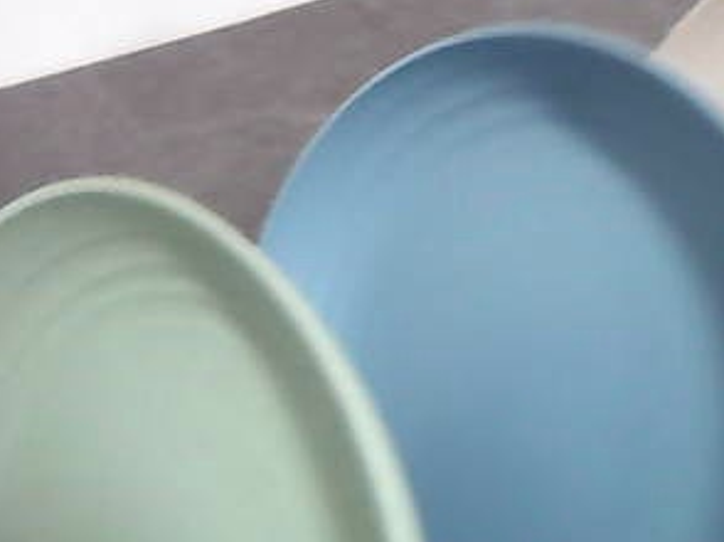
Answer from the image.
Say whether pixel x=712, y=235 is located less than 10 centimetres from the camera that shot this. Write 1 for yes and 0 for no. -> 0
Depth check: which is nearer the camera, pixel x=373, y=97 or pixel x=18, y=38? -> pixel x=373, y=97
Not the pixel distance, the real one: how far is pixel x=387, y=341 from pixel x=508, y=16 (centimeters)? -> 36.3
Pixel x=508, y=16 closer than 150 centimetres to the lens? Write 1 for yes and 0 for no. -> 1
What's the range from the camera to pixel x=387, y=341 (centimeters)? -> 35.2
